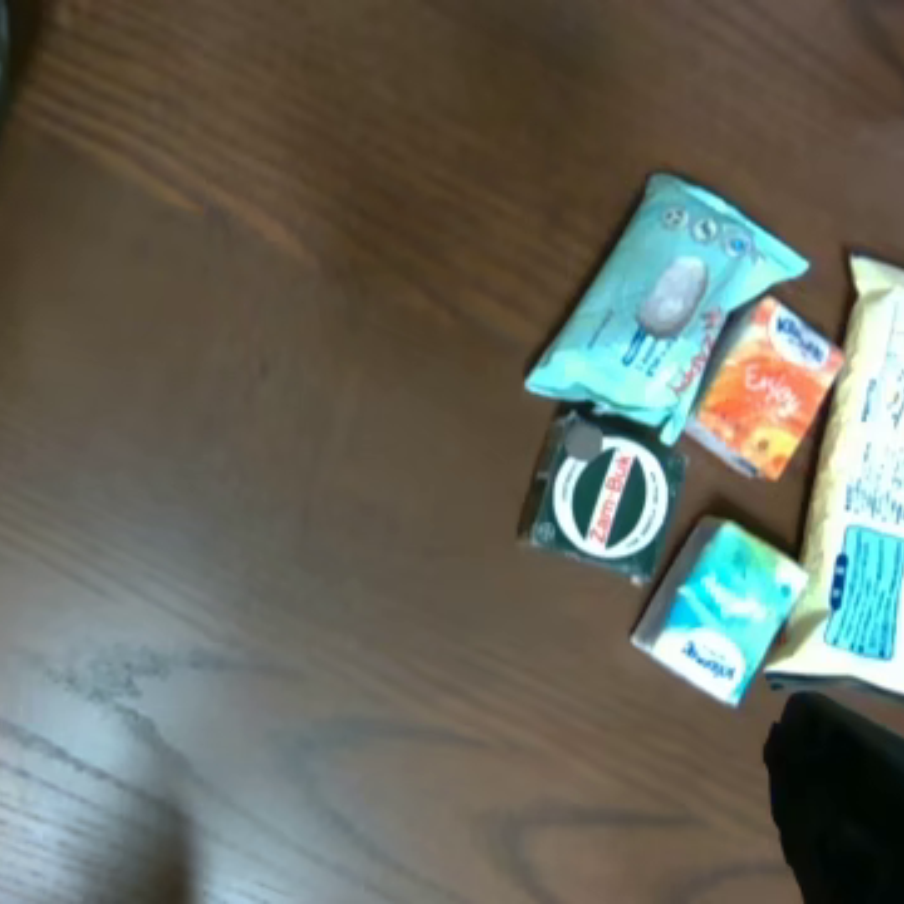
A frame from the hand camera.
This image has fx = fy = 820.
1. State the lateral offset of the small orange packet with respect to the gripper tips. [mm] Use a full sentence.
The arm's lateral step to align the jaws with the small orange packet is 192 mm to the right.
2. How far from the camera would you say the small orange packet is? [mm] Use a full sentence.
In this image, the depth of the small orange packet is roughly 381 mm.
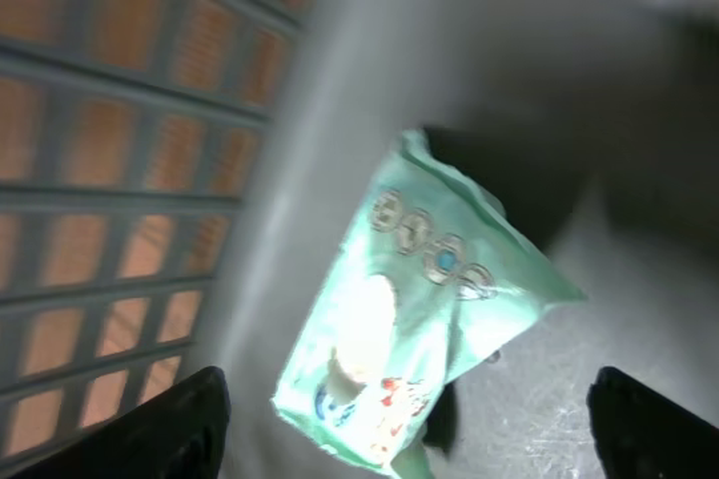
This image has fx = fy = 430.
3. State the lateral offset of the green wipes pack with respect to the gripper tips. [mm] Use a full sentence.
The arm's lateral step to align the jaws with the green wipes pack is 11 mm to the right.
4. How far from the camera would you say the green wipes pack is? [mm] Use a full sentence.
In this image, the depth of the green wipes pack is roughly 117 mm.
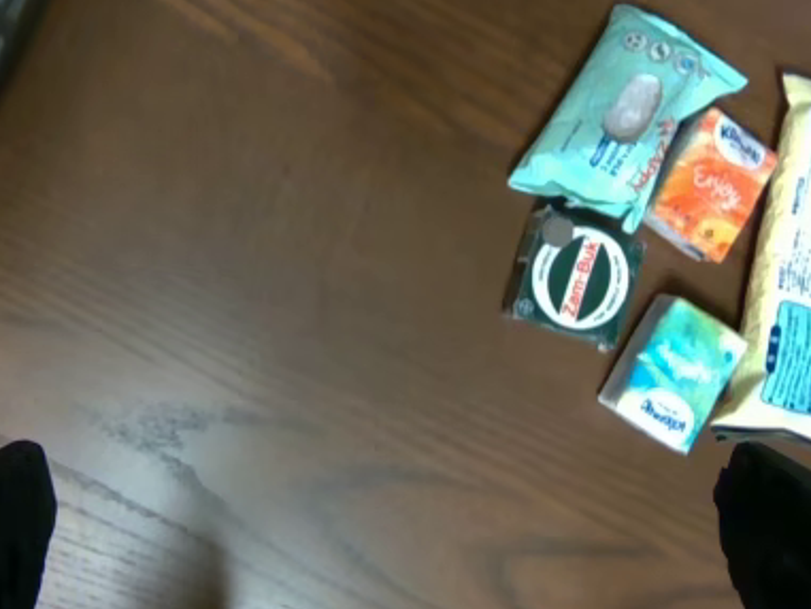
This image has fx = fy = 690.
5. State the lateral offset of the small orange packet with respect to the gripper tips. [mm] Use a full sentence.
The arm's lateral step to align the jaws with the small orange packet is 190 mm to the right.
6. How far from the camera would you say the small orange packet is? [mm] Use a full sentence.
In this image, the depth of the small orange packet is roughly 383 mm.
